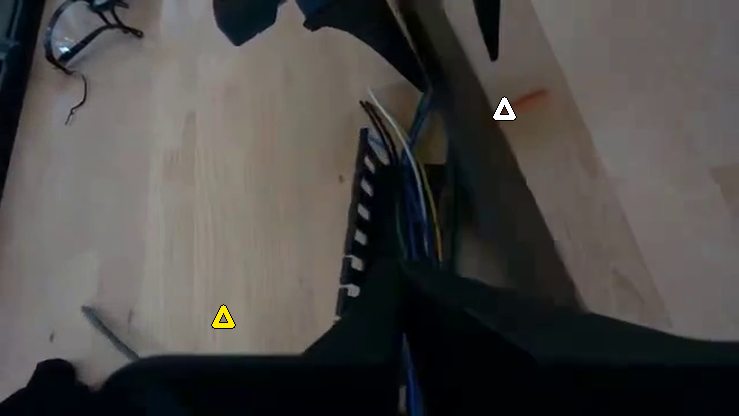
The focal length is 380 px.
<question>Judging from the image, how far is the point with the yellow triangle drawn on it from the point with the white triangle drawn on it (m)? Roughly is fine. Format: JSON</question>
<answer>{"value_m": 0.21}</answer>
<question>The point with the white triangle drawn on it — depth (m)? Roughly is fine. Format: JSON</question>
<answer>{"value_m": 0.22}</answer>
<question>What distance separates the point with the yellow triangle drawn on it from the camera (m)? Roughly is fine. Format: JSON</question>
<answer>{"value_m": 0.23}</answer>
